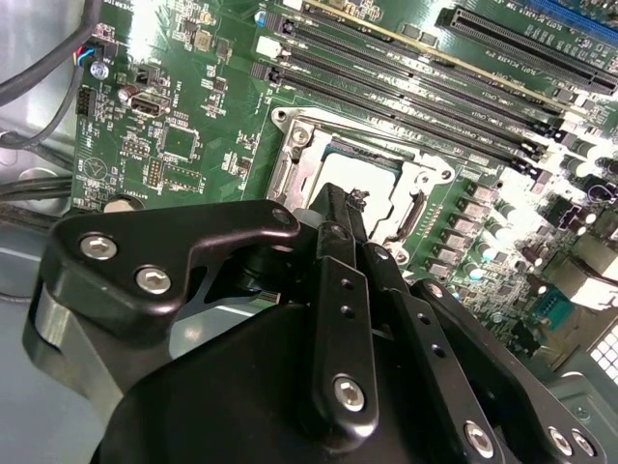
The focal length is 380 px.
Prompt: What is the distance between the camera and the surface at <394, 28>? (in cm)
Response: 17.3 centimeters

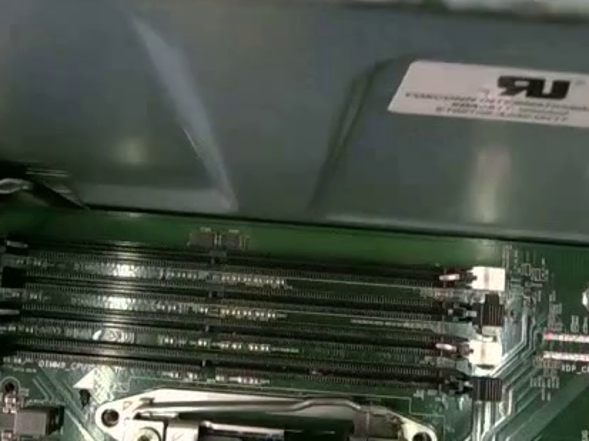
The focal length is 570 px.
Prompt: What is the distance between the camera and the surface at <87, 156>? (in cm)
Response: 12.7 centimeters

